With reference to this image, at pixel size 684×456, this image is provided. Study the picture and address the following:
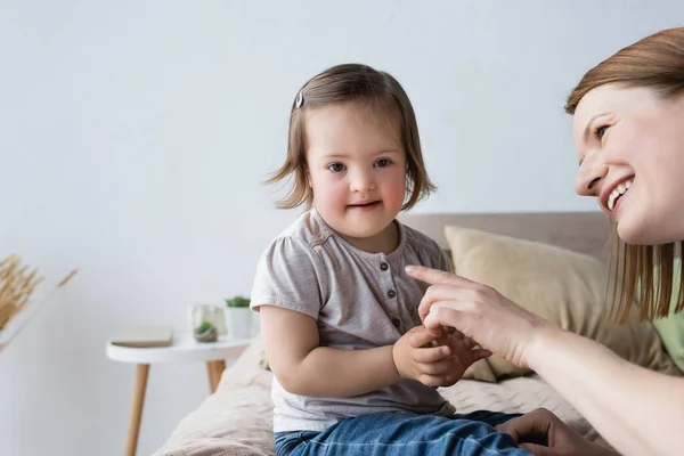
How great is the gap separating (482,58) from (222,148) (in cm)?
95

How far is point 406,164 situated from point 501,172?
1.62 meters

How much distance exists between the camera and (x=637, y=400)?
901 millimetres

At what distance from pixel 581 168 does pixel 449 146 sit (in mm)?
1825

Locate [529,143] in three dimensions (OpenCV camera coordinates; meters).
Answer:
(0.64, -0.29, 2.95)

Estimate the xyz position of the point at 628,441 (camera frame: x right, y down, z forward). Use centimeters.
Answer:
(31, 23, 92)

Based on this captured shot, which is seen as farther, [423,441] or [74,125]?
[74,125]

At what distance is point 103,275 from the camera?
3.01 meters

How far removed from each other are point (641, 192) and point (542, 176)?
193 cm

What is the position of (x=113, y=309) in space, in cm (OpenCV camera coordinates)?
(-80, 29, 303)

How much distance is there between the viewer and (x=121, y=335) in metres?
2.69

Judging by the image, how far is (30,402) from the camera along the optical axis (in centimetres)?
302

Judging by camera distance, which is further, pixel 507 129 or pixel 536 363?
pixel 507 129

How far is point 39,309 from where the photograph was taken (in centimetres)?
300

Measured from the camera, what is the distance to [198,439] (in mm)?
1437

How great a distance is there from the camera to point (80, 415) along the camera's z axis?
3.05m

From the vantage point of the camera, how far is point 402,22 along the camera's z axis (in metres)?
2.95

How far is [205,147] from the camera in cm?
302

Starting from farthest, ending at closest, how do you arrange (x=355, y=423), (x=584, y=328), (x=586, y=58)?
(x=586, y=58), (x=584, y=328), (x=355, y=423)

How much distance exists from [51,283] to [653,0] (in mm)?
2280

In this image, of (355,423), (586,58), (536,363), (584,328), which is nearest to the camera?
(536,363)

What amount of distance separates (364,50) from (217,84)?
1.72 ft

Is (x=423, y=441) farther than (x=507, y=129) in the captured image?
No
